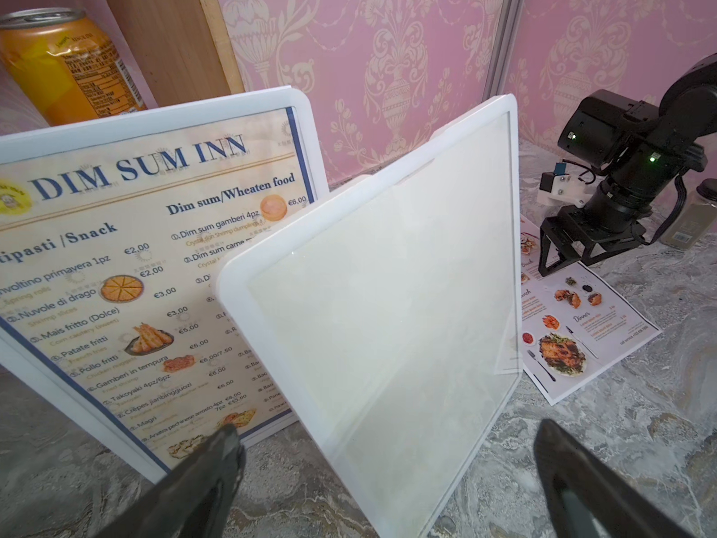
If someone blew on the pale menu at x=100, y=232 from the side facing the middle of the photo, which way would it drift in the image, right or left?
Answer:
left
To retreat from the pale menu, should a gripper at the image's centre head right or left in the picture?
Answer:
right
